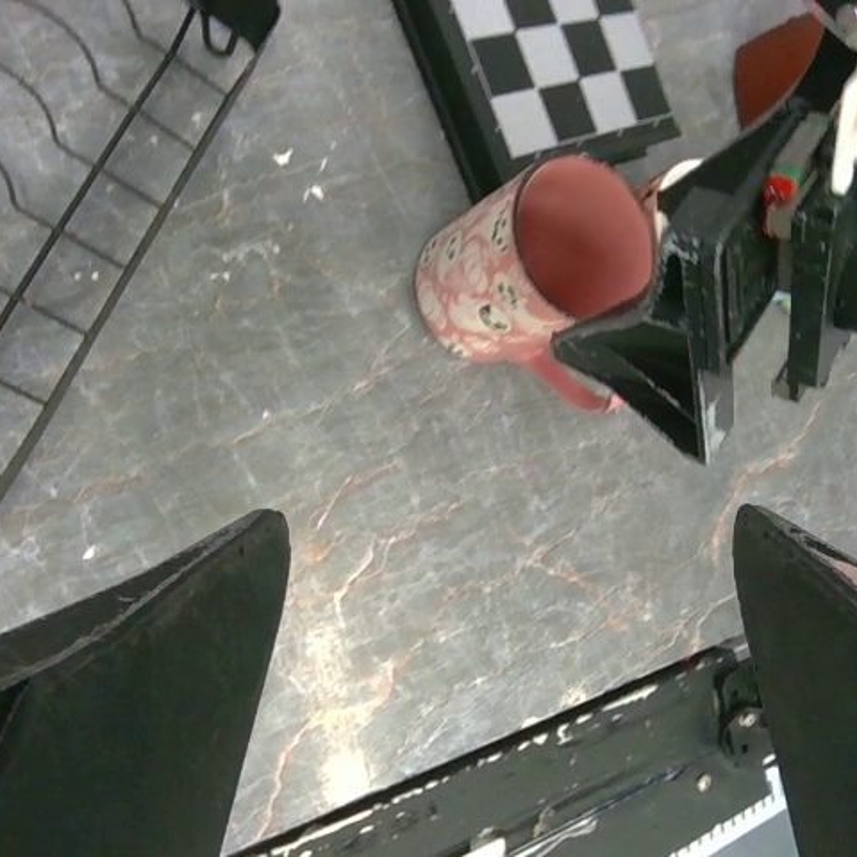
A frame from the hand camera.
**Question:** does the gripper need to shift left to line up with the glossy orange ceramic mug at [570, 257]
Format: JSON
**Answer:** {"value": false}

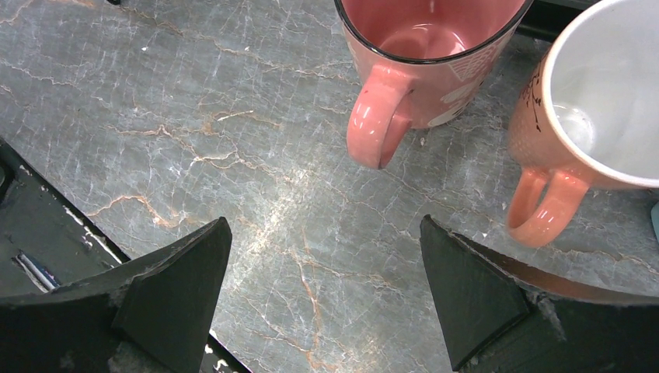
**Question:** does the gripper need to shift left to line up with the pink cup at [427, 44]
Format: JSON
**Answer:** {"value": false}

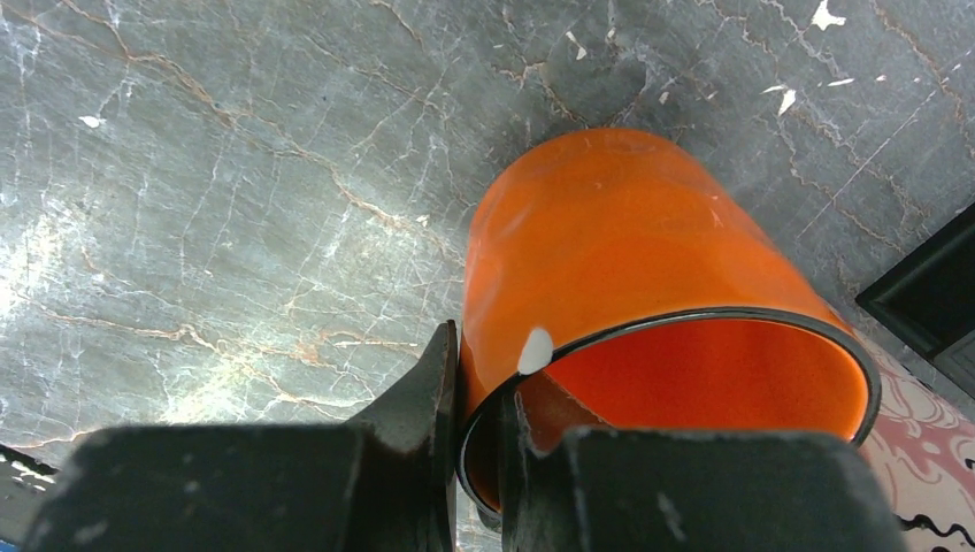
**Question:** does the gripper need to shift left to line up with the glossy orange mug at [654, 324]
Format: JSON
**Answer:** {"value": false}

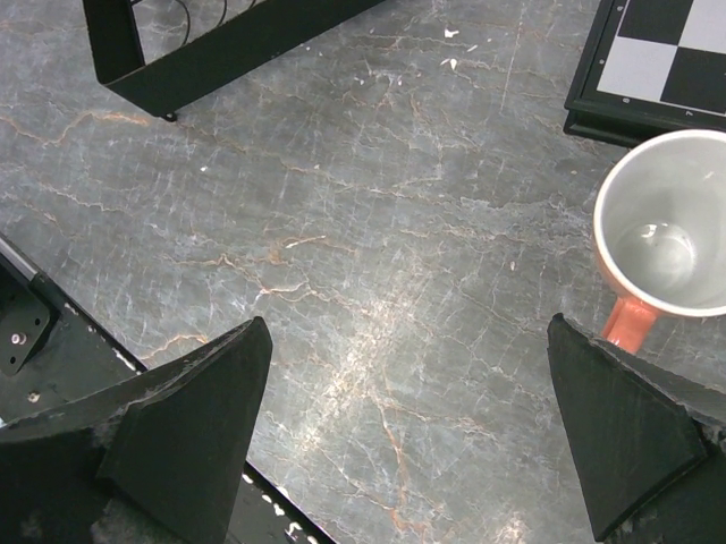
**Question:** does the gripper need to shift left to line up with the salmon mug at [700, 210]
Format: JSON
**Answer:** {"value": false}

